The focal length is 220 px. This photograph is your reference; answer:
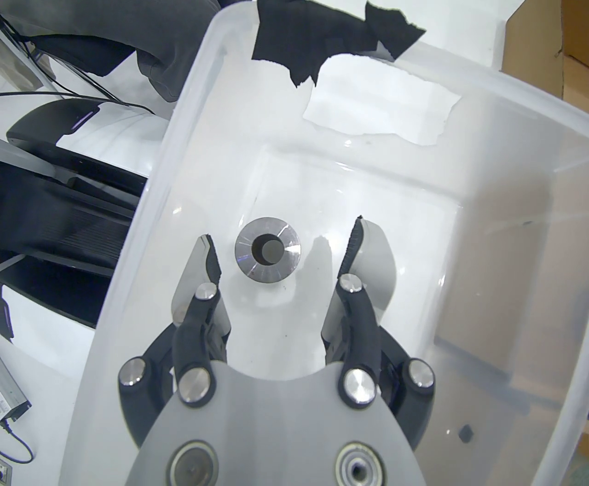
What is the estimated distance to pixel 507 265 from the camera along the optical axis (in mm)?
122

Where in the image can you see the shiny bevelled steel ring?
(267,273)

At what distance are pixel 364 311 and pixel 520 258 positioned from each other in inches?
4.44

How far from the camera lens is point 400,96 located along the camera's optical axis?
0.185 metres

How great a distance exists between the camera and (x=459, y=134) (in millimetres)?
113

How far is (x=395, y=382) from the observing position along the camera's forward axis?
0.067 m

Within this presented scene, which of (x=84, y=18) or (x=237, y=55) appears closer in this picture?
(x=237, y=55)

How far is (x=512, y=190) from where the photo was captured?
0.129m

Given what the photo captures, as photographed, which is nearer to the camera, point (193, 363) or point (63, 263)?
point (193, 363)

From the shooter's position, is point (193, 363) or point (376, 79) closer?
point (193, 363)

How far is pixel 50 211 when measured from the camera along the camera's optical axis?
1.405 ft

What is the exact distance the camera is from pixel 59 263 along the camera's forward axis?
0.439 metres

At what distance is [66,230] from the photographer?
44.7cm

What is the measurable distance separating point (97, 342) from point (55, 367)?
22.41 inches

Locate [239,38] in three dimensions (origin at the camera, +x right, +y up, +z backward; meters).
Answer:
(-0.022, 0.088, -0.094)

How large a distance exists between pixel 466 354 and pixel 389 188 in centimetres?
12.7

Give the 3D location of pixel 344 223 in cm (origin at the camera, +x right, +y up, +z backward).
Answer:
(4.5, 0.8, -17.6)

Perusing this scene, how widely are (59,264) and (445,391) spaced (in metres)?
0.676
